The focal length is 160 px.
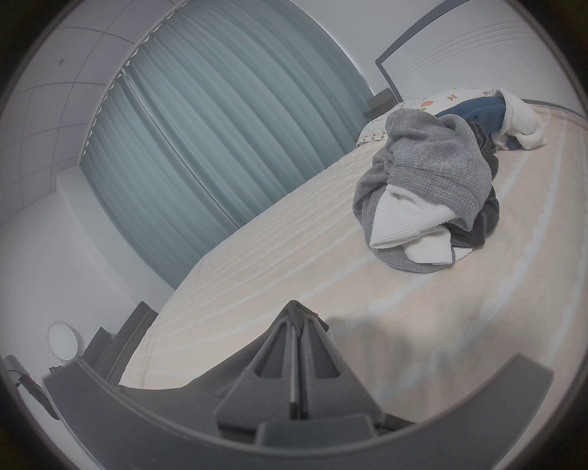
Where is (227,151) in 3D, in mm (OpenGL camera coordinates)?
(-587, 746, -1242)

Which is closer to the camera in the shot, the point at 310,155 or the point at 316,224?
the point at 316,224

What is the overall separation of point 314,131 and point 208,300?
1404mm

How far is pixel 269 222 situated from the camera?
77.0 cm

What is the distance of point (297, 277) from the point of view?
279 mm

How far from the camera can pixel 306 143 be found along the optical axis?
124.6 cm

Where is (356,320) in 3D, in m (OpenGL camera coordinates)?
(0.068, -0.092, -0.151)

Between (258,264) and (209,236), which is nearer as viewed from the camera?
(258,264)

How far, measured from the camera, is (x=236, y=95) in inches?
40.51

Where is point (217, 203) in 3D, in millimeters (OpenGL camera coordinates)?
(-741, 316, -1447)

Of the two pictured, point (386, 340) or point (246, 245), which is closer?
point (386, 340)

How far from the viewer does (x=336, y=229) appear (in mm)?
326

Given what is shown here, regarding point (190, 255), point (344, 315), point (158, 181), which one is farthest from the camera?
point (190, 255)

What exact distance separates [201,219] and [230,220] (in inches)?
13.15

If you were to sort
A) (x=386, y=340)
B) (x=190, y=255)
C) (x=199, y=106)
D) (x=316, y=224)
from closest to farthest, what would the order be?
(x=386, y=340) → (x=316, y=224) → (x=199, y=106) → (x=190, y=255)

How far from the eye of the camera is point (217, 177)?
1344mm

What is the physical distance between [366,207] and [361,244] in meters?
0.059

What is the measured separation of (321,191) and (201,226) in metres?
1.445

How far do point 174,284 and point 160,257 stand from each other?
507 millimetres

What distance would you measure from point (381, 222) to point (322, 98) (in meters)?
1.494

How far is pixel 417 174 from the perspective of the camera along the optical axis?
0.115 m

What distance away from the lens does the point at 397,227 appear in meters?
0.141

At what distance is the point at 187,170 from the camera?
1.297 metres
